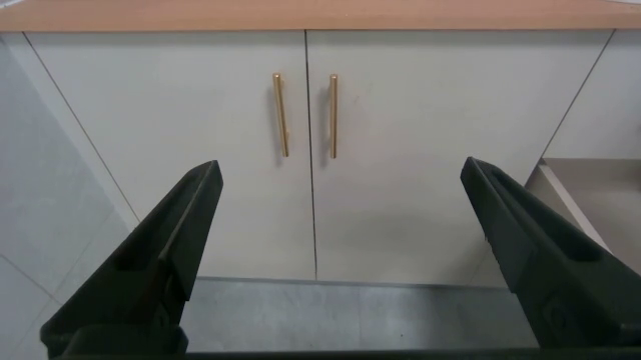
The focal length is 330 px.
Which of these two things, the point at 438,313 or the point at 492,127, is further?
the point at 438,313

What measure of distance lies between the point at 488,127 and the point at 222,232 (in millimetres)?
577

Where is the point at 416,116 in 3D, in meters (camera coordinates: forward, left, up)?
(0.523, -0.158, 0.109)

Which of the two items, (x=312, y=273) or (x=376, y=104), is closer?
(x=376, y=104)

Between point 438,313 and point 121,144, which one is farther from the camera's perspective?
point 438,313

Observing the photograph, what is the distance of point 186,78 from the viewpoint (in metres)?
0.49

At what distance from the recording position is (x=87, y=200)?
0.63 meters

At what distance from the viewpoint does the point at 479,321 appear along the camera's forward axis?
88.6 cm

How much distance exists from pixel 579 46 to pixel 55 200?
0.85m

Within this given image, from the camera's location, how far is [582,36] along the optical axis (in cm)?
42.9

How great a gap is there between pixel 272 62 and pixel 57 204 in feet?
1.49

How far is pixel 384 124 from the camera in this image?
0.54 m

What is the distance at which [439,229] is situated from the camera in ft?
2.35

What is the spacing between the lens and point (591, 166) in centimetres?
58.5

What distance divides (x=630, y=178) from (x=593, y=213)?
0.10 metres

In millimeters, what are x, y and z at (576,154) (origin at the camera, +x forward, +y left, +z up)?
(566, -455, 53)

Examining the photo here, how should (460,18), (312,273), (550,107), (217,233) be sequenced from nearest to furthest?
(460,18), (550,107), (217,233), (312,273)

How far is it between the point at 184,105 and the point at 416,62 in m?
0.36

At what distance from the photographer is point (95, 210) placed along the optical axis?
2.150 ft

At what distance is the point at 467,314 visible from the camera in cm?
90.0

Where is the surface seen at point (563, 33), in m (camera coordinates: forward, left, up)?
(0.426, -0.325, 0.199)

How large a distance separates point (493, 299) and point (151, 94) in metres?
0.99

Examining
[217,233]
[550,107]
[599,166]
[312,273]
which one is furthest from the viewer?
[312,273]
